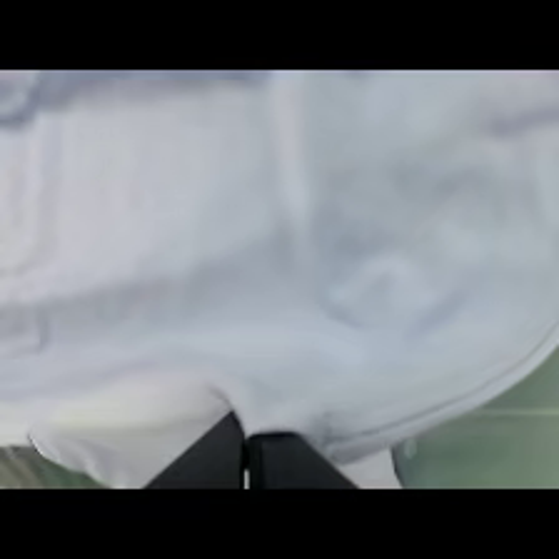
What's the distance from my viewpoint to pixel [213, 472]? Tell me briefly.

Pixel [213, 472] is at a depth of 5.4 in.

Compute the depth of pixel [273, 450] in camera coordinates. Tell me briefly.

Pixel [273, 450] has a depth from the camera of 6.1 in.

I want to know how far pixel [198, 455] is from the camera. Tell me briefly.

Looking through the camera, pixel [198, 455] is about 5.9 in away.

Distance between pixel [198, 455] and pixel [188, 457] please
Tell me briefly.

As the crow flies, pixel [198, 455] to pixel [188, 457] is 0.1 in.

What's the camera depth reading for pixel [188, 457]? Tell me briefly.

Relative to the camera, pixel [188, 457] sits at a depth of 5.8 in.

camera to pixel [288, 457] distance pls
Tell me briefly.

From the viewpoint of this photo, pixel [288, 457] is 5.8 in away.

